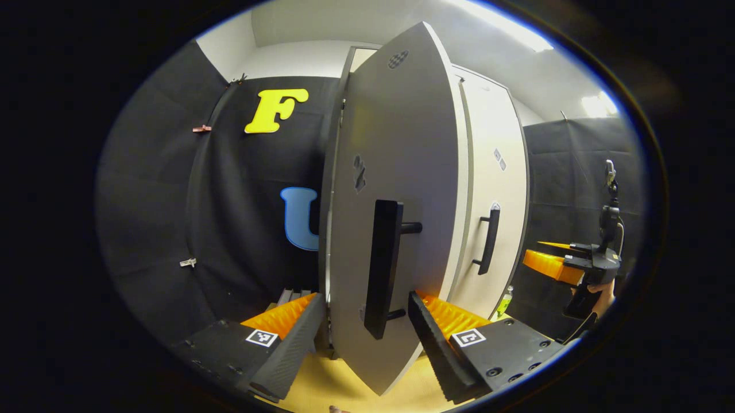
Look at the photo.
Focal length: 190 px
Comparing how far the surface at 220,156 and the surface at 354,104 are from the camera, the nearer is the surface at 354,104.
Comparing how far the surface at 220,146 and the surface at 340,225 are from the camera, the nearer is the surface at 340,225.
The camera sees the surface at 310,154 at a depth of 81.6 cm.
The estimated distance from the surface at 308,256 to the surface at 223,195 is 54.2 cm.
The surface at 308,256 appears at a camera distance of 83.8 cm.
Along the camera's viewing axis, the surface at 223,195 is 66.5 cm out.
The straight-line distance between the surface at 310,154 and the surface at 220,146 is 48.1 cm.
